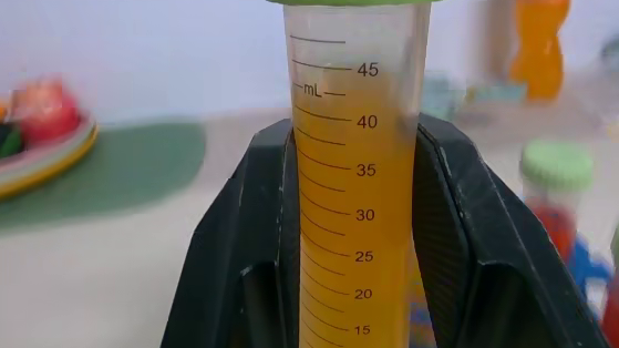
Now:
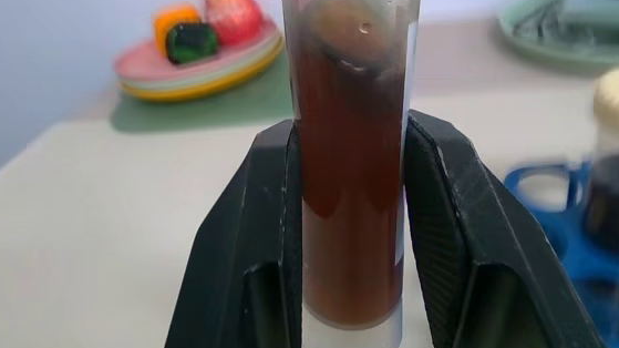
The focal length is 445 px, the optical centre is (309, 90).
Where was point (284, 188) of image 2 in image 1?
on the gripper
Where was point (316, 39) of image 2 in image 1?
moved
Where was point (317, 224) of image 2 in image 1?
moved
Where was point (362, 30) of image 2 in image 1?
moved
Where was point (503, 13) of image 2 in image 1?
hidden
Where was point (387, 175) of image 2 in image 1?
on the gripper
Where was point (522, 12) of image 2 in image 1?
hidden
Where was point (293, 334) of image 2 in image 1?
on the gripper
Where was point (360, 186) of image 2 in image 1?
moved
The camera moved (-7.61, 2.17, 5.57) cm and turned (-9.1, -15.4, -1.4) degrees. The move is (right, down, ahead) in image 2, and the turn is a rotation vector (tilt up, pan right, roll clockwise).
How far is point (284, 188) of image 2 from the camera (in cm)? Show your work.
In image 1: it moves with the camera, so can't triangulate
Depth by eye: about 7.0 cm
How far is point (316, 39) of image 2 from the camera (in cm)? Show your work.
In image 1: it moved, so can't triangulate
Depth by eye: about 7.8 cm
